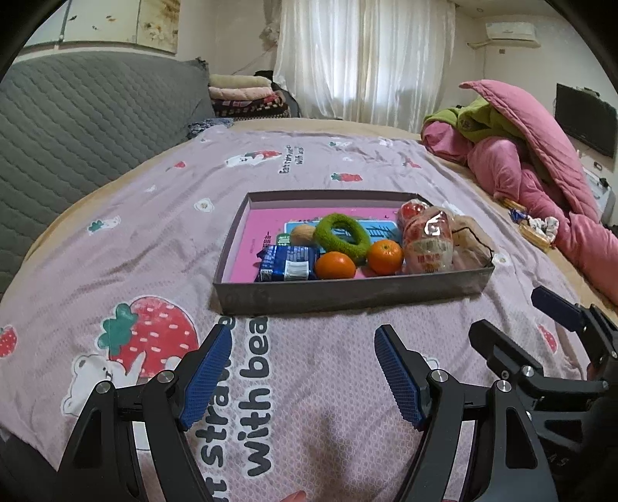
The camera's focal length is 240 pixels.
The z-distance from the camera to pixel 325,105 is 2.26 m.
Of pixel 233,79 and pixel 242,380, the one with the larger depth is pixel 233,79.
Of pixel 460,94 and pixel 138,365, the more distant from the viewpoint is pixel 460,94.
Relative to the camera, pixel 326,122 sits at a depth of 1.32 m.
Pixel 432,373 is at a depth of 0.07 m.
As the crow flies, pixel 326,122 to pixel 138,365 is 1.56 m.
